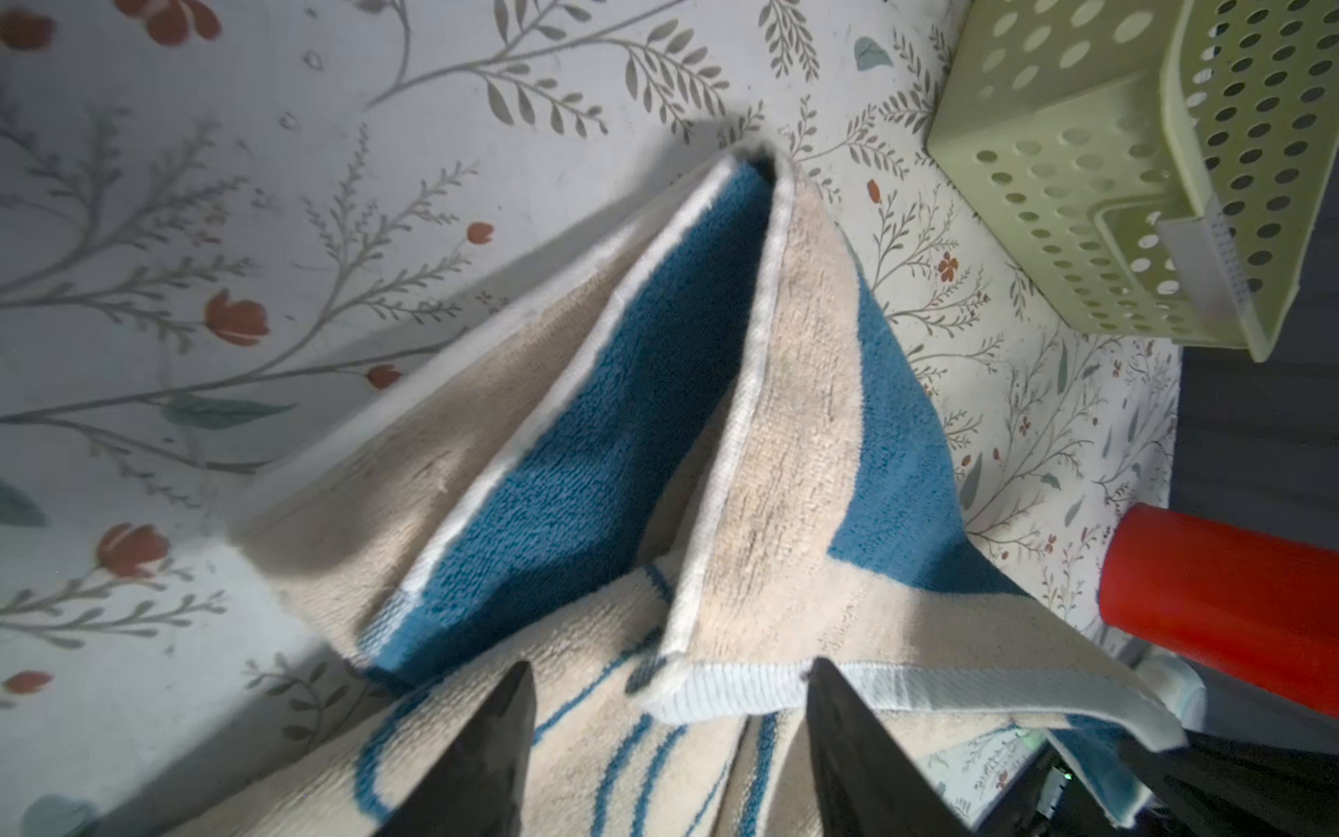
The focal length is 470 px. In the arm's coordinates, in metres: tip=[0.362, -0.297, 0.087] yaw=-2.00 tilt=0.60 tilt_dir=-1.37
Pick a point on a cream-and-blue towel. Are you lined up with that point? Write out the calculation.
Cream-and-blue towel: pixel (648, 495)
Going straight down, the gripper lands at: (587, 592)
Offset right in the picture ~ 0.024 m
Offset up in the picture ~ 0.021 m
Picture right, in the arm's axes = (cos(yaw), sin(yaw)) = (cos(-2.00), sin(-2.00)) = (-0.416, -0.909)
Picture up, in the arm's axes = (-sin(yaw), cos(yaw)) = (0.909, -0.416)
Move = offset right * picture right + offset up * picture up = 0.024 * (-0.416, -0.909) + 0.021 * (0.909, -0.416) = (0.009, -0.031) m
New position = tip + move = (0.362, -0.297) + (0.009, -0.031) = (0.371, -0.328) m
Length of the move = sqrt(0.009**2 + (-0.031)**2) = 0.032 m
Lined up (within 0.02 m)? 0.032 >= 0.02, so no
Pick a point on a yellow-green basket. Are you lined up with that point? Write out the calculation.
Yellow-green basket: pixel (1137, 129)
Going straight down, the gripper lands at: (587, 592)
Offset right in the picture ~ 0.167 m
Offset up in the picture ~ 0.128 m
Picture right, in the arm's axes = (cos(yaw), sin(yaw)) = (cos(-2.00), sin(-2.00)) = (-0.416, -0.909)
Picture up, in the arm's axes = (-sin(yaw), cos(yaw)) = (0.909, -0.416)
Move = offset right * picture right + offset up * picture up = 0.167 * (-0.416, -0.909) + 0.128 * (0.909, -0.416) = (0.047, -0.205) m
New position = tip + move = (0.362, -0.297) + (0.047, -0.205) = (0.409, -0.502) m
Length of the move = sqrt(0.047**2 + (-0.205)**2) = 0.210 m
Lined up (within 0.02 m)? 0.210 >= 0.02, so no
